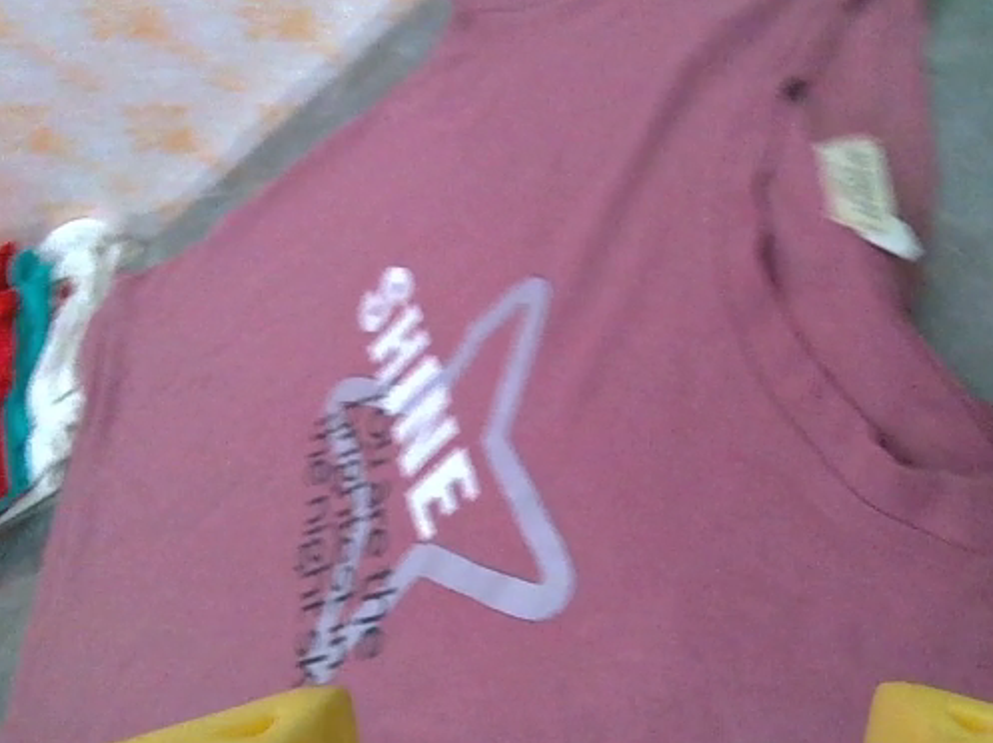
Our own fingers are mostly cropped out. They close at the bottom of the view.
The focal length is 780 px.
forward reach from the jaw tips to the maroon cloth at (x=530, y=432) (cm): 18.8
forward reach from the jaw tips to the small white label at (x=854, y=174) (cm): 16.7
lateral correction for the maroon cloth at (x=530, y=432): left
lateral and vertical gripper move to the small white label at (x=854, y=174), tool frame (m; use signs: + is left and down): (-0.071, -0.039)
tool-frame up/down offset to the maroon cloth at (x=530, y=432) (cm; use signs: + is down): 5.4
